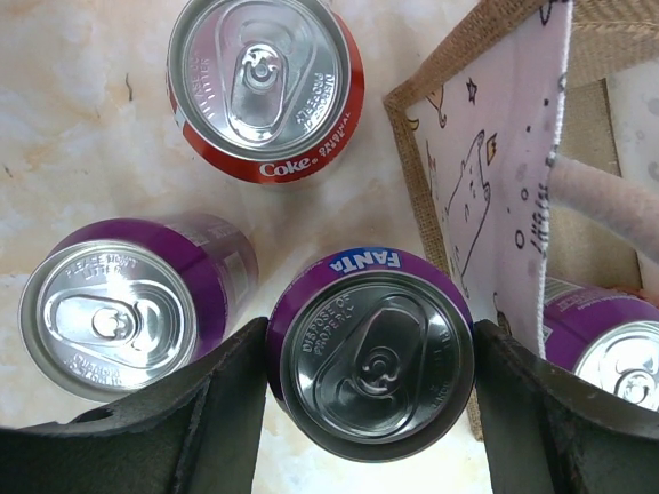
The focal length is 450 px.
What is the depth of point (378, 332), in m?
0.123
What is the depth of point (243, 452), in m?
0.113
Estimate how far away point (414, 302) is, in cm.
12.3
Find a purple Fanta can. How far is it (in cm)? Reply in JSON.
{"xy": [133, 297], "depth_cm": 14.1}
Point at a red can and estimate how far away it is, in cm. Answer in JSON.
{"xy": [267, 82], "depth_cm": 13.4}
